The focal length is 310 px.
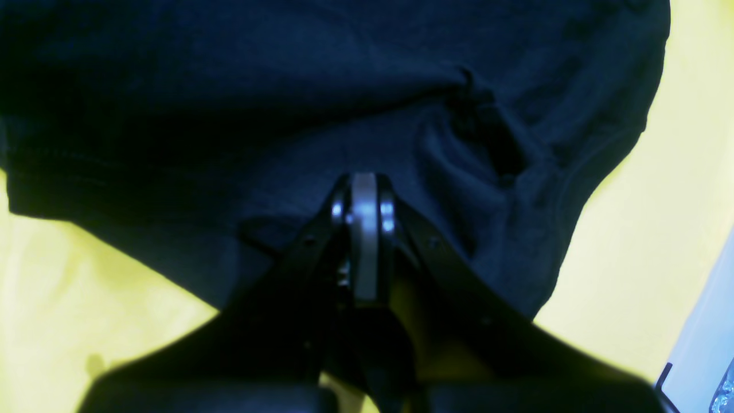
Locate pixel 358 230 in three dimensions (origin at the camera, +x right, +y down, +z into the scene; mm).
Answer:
(-3, 7, 91)

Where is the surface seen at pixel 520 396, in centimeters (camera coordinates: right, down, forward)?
(1.8, 2.2, 3.7)

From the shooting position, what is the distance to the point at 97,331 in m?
0.126

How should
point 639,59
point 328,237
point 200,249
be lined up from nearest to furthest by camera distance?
point 328,237 < point 200,249 < point 639,59

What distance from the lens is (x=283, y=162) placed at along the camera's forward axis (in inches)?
5.38

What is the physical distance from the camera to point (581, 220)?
0.216 metres

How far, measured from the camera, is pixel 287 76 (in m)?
0.123

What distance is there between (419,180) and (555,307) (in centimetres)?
14.7

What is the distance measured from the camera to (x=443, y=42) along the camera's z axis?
0.158 metres

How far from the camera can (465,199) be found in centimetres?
16.0

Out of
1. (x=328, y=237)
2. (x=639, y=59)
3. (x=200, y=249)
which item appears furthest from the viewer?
(x=639, y=59)

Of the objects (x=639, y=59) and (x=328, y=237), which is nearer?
(x=328, y=237)

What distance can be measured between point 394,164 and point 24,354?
0.169m

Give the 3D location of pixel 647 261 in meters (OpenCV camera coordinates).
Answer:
(0.223, 0.043, 0.249)

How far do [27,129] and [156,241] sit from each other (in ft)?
0.182

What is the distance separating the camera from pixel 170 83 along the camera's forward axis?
0.113 metres

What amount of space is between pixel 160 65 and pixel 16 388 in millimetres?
137

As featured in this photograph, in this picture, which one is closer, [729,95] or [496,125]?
[496,125]

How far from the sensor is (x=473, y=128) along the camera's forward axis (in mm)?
165

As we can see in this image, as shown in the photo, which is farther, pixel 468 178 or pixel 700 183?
pixel 700 183

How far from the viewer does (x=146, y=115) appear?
11.3cm

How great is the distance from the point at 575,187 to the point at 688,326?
0.224 m

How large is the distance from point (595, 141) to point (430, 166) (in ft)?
0.417
